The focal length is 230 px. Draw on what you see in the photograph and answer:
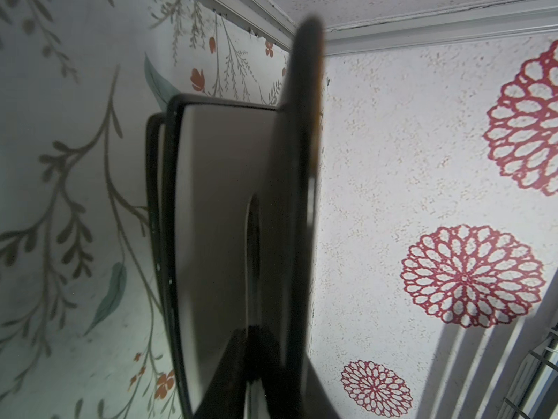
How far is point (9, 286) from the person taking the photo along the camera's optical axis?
2.69 inches

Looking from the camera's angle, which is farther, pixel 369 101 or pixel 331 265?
pixel 331 265

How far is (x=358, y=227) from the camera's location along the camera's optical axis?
51.6 centimetres

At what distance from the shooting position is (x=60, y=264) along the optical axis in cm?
8.0

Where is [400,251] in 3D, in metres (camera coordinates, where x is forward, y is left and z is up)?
(0.500, -0.249, -0.081)

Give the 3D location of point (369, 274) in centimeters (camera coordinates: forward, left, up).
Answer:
(54.3, -20.2, -13.8)

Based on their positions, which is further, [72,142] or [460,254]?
[460,254]

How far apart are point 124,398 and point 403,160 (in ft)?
1.578

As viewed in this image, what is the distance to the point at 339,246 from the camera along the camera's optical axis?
0.548m

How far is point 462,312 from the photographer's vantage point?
1.614 ft

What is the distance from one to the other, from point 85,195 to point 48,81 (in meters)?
0.036

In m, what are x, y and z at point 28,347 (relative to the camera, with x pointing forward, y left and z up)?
(0.075, 0.085, -0.044)

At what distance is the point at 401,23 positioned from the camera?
358 mm

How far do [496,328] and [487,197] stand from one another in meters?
0.247

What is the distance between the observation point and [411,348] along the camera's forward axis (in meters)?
0.560

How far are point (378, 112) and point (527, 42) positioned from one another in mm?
192

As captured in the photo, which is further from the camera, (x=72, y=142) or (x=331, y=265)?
(x=331, y=265)

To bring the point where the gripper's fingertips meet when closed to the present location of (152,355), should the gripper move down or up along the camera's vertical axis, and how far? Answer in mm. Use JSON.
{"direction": "down", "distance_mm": 25}

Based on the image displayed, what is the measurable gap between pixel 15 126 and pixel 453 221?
1.805 feet

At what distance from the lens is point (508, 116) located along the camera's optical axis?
14.71 inches

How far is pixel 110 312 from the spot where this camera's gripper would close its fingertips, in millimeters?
69

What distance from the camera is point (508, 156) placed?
0.389 m

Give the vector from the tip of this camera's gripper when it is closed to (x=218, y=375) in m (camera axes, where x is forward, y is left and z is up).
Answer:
(-0.027, 0.011, 0.005)

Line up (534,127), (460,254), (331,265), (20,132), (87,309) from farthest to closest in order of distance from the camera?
(331,265), (460,254), (534,127), (87,309), (20,132)

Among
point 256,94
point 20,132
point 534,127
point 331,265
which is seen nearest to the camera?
point 20,132

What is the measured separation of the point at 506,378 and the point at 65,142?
0.748m

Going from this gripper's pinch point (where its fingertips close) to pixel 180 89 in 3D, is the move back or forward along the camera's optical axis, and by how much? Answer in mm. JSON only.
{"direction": "forward", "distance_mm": 25}
